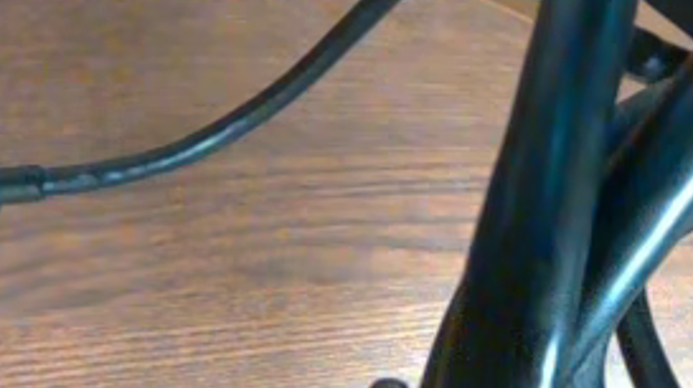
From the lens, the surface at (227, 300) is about 26.1 cm away.
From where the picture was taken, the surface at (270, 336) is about 26.7 cm away.
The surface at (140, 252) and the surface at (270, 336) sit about 4.7 cm from each other.
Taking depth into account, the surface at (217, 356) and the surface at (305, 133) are 7.4 cm apart.
